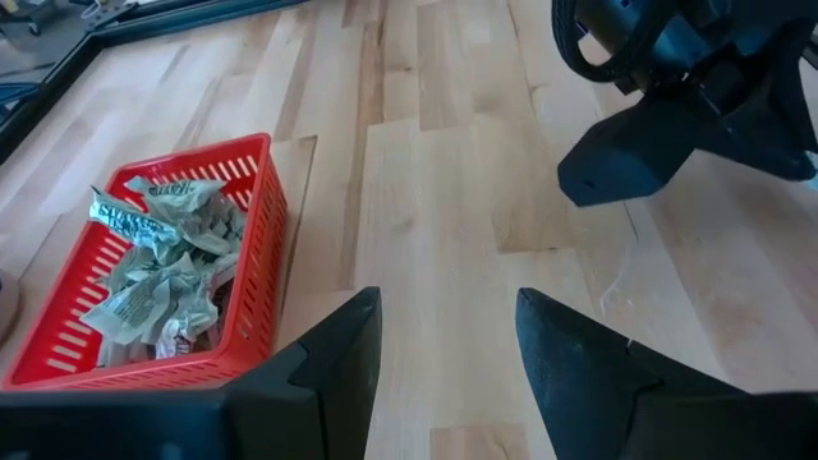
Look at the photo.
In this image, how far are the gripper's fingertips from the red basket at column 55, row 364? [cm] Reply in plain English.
Distance from the claw tips to the red basket is estimated at 21.8cm.
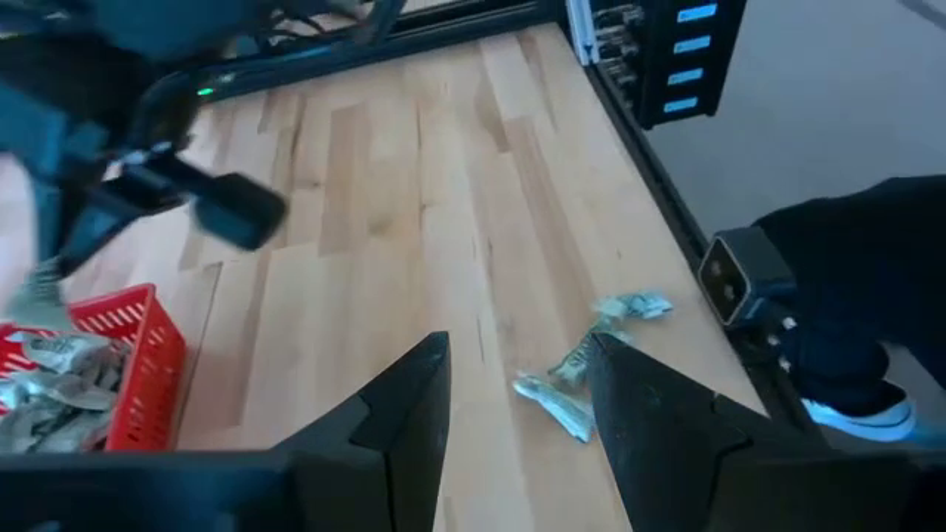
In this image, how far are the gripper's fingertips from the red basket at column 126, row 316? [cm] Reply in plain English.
Distance from the claw tips to the red basket is estimated at 34.4cm.
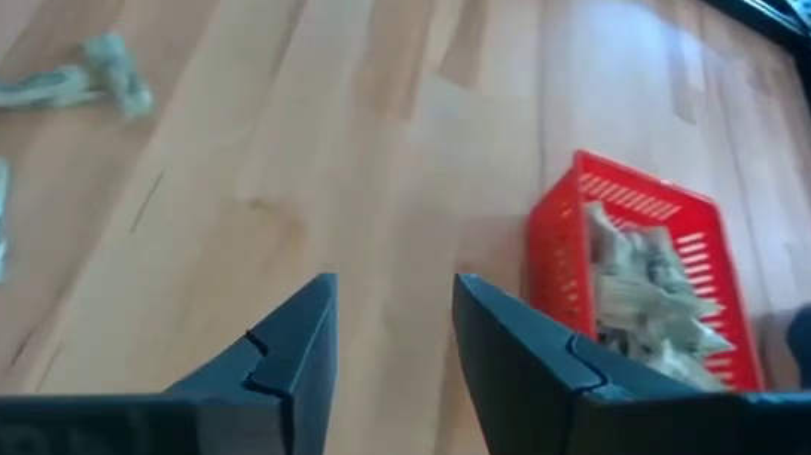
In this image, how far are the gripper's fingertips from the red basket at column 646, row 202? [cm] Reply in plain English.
Distance from the claw tips to the red basket is estimated at 24.9cm.
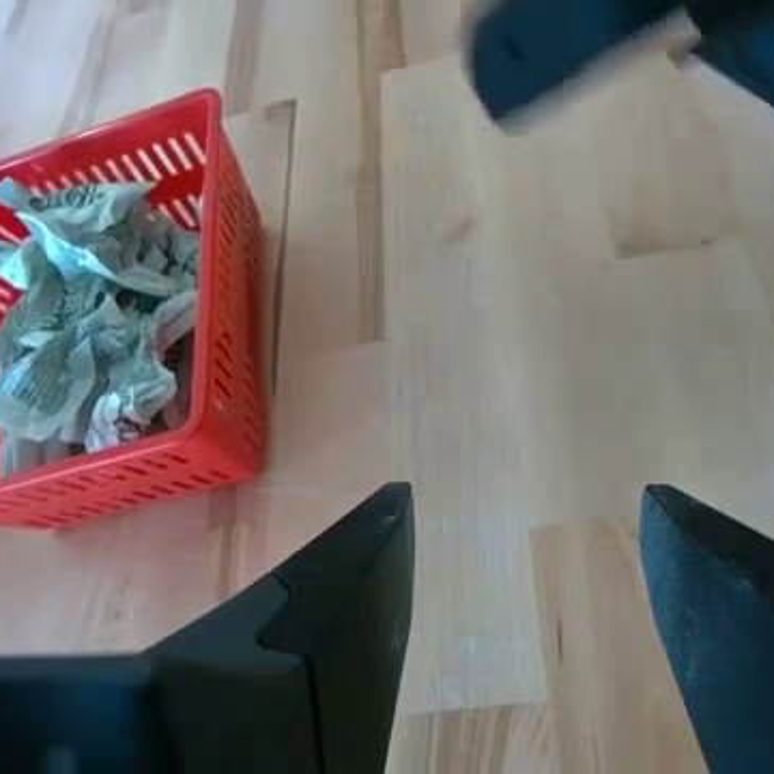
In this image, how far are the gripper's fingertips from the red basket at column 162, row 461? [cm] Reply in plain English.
Distance from the claw tips to the red basket is estimated at 13.5cm.
